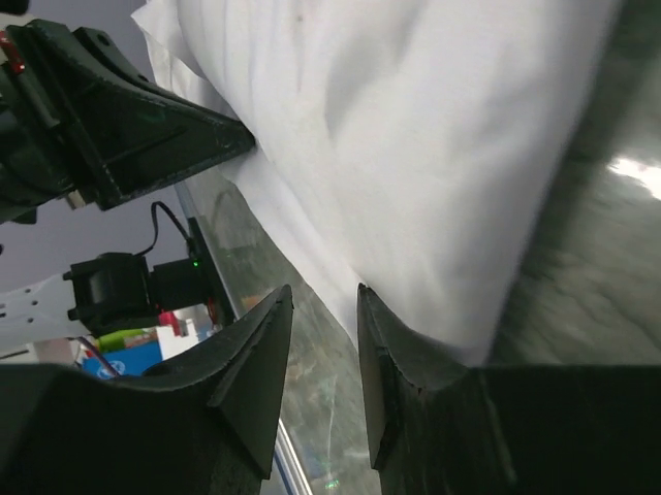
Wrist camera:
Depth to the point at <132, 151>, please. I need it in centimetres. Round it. Approx. 23 centimetres.
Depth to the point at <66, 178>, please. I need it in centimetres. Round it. Approx. 23 centimetres.
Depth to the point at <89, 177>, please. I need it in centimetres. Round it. Approx. 24 centimetres.
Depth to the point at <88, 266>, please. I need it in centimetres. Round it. Approx. 46 centimetres.
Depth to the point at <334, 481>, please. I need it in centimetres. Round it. Approx. 24 centimetres.
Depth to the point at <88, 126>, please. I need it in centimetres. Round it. Approx. 23 centimetres.
